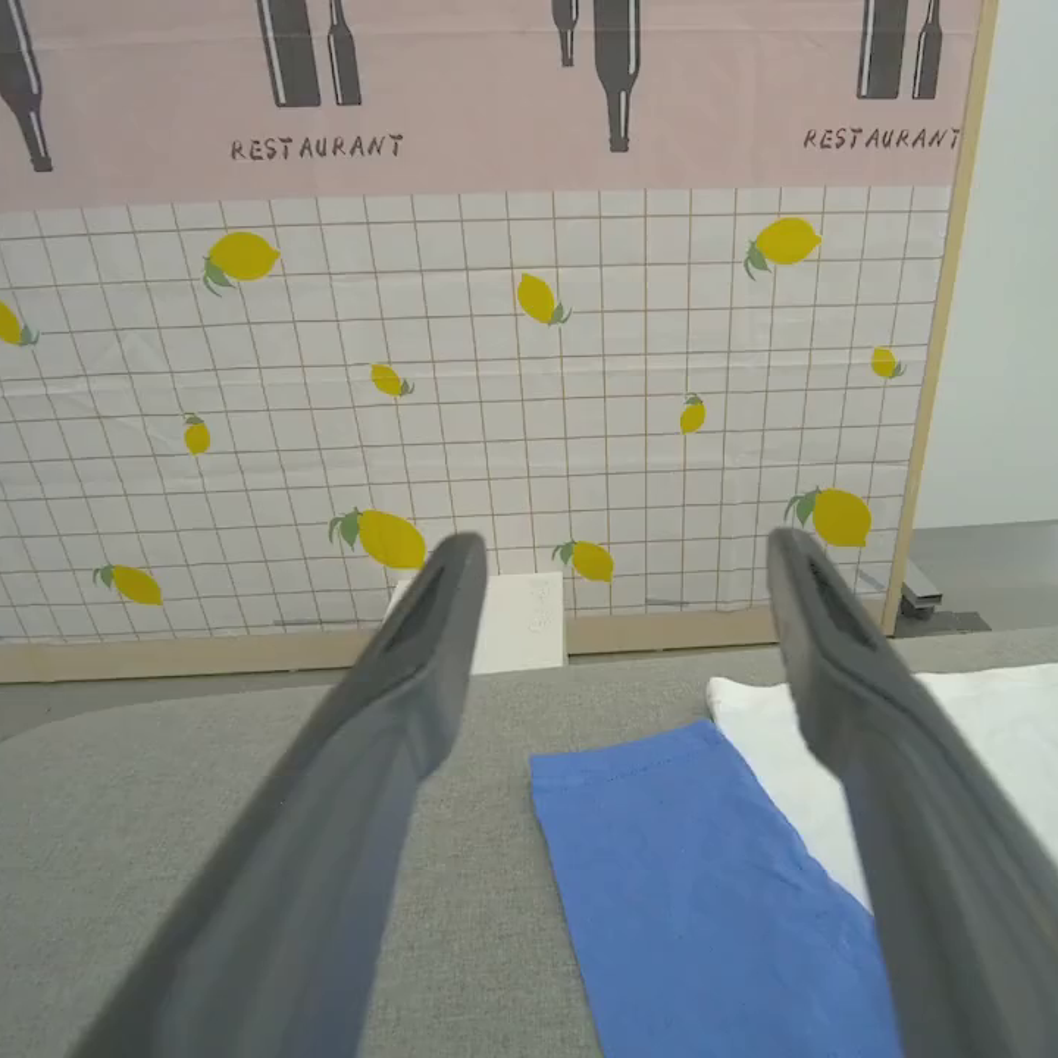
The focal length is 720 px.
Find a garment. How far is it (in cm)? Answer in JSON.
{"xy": [731, 964], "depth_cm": 27.0}
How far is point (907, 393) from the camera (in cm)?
89.0
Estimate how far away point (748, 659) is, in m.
0.47
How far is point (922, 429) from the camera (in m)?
0.91
